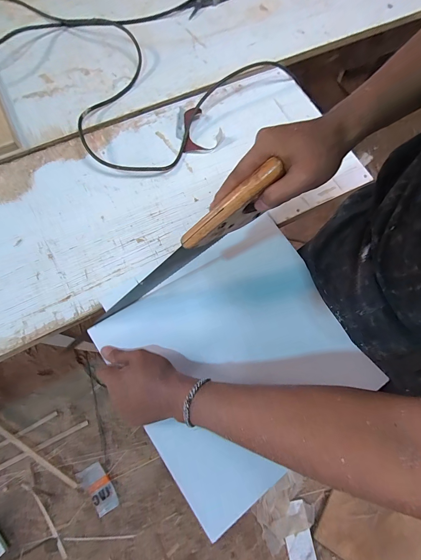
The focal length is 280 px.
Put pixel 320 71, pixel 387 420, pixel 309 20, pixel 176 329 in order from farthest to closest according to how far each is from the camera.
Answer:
pixel 320 71, pixel 309 20, pixel 176 329, pixel 387 420

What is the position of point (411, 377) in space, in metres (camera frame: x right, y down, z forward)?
(0.284, 0.137, 0.393)

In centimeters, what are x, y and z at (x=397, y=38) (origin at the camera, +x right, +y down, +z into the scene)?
(64.5, -83.4, 96.1)

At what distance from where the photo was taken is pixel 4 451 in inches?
44.35

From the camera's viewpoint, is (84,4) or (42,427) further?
(42,427)

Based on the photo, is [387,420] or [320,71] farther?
[320,71]

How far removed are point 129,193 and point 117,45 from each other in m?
0.42

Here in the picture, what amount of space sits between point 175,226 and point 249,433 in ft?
1.22

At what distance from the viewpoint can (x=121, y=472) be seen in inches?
44.66

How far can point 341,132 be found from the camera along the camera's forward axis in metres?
0.27

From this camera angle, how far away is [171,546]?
41.35 inches

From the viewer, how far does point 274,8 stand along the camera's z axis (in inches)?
29.14

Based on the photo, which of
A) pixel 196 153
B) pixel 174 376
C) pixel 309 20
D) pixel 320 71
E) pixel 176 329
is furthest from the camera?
pixel 320 71

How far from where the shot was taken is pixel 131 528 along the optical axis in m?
1.07

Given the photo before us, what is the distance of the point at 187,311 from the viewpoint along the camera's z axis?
457 mm

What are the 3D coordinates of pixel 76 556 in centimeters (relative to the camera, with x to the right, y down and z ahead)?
(-49.8, 103.1, 102.7)

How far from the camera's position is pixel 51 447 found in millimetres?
1151

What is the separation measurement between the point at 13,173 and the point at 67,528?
1.27 meters

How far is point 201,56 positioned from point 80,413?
1.36 metres

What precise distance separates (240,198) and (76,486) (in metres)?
1.35

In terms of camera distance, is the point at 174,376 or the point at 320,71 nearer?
the point at 174,376

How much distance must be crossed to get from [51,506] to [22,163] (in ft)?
4.16

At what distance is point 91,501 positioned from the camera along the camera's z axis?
1088mm
